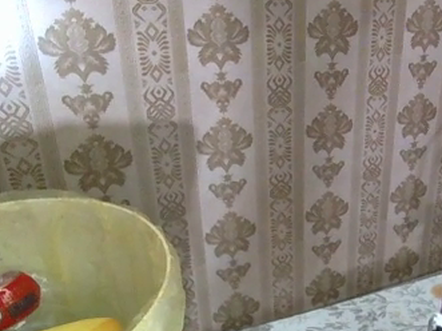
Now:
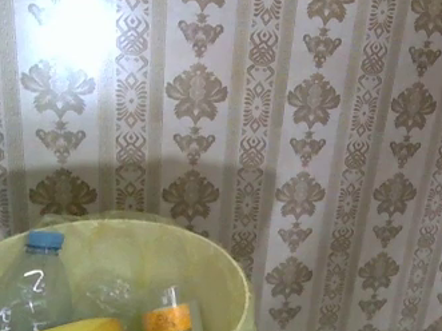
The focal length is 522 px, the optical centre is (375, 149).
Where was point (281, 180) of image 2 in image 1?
[199, 131]
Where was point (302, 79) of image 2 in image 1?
[200, 13]
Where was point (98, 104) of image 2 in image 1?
out of view
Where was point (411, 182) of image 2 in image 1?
[345, 112]
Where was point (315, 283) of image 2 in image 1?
[261, 236]
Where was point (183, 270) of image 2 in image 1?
[100, 245]
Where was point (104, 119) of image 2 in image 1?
out of view
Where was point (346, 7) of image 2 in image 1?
out of view
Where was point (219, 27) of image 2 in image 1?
out of view
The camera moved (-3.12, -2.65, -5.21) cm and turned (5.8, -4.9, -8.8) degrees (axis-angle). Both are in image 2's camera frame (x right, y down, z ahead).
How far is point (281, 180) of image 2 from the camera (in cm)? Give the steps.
Same point in image 1: (199, 131)
Lens distortion: small
Corrected for the turn = (199, 131) rotated by (-5.8, 4.9, 8.8) degrees = (248, 161)
Parallax in x = 248 - 281 = -33 px
Pixels from centre = 248 - 375 = -127 px
Depth = (focal length * move right - pixels from centre * move ahead) / parallax = (522 * (-3.12) - (-127) * (-5.21)) / (-33) = (-1628.64 - 661.67) / (-33) = -2290.31 / (-33) = 69.4 cm
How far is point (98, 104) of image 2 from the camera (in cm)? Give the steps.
Same point in image 1: out of view, so can't triangulate
Estimated depth ~ 57.4 cm
